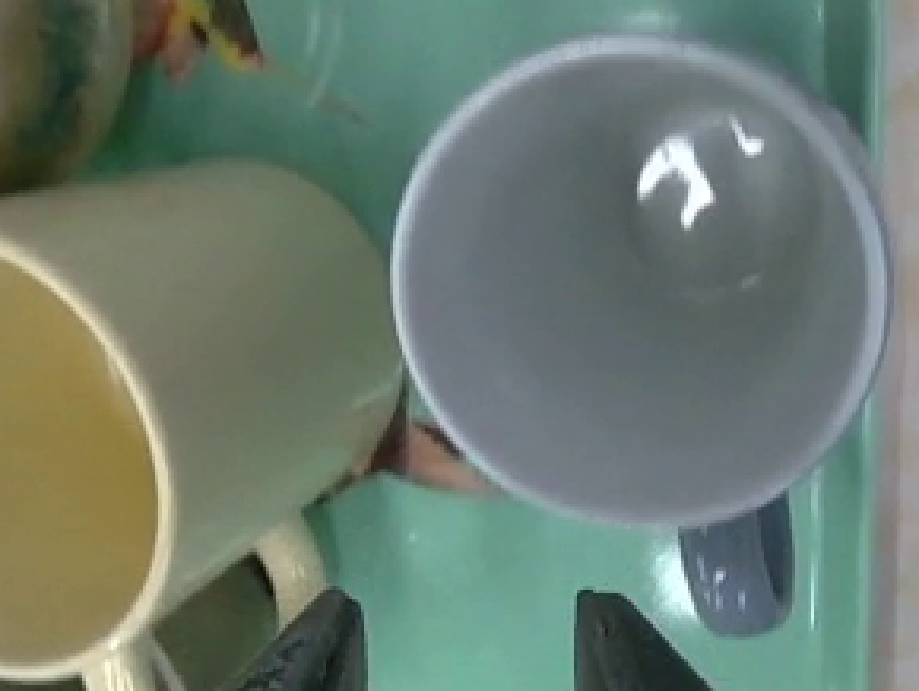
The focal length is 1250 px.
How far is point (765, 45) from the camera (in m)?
0.236
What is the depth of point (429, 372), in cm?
18.0
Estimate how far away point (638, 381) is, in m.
0.209
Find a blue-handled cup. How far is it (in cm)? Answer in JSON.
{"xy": [641, 251], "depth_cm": 25.1}
